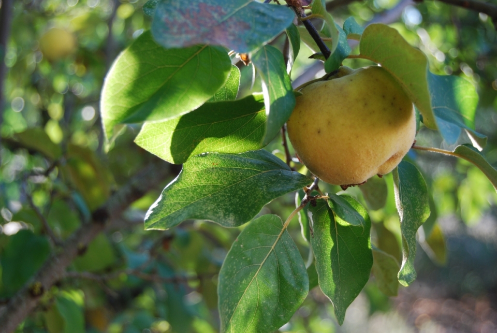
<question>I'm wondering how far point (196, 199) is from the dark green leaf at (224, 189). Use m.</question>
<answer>0.019 m.</answer>
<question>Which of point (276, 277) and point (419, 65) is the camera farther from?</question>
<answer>Point (276, 277).</answer>
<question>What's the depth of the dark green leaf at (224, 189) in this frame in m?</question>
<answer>0.403 m.</answer>
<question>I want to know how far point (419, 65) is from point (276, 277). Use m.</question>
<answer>0.156 m.</answer>
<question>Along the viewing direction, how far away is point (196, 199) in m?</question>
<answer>0.394 m.</answer>
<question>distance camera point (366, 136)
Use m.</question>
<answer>0.374 m.</answer>
